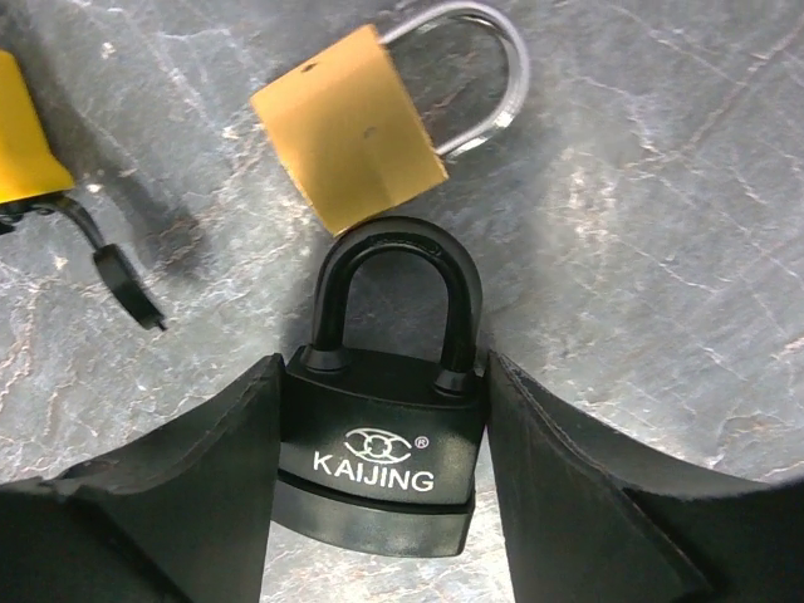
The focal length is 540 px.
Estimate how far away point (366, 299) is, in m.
0.147
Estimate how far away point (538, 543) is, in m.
0.090
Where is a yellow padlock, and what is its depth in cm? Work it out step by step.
Location: (361, 157)
Edges: (289, 173), (518, 33)
Span in pixels = sqrt((518 - 289)^2 + (173 - 33)^2) = 268 px
Physical span ≈ 5.8 cm
Depth = focal length * physical span / span in pixels = 540 * 5.8 / 268 = 11.7 cm
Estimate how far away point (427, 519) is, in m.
0.134
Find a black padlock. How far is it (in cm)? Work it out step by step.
Location: (383, 411)
Edges: (365, 552), (409, 218)
Span in pixels = sqrt((409 - 365)^2 + (552 - 218)^2) = 337 px
Physical span ≈ 8.5 cm
Depth = focal length * physical span / span in pixels = 540 * 8.5 / 337 = 13.6 cm
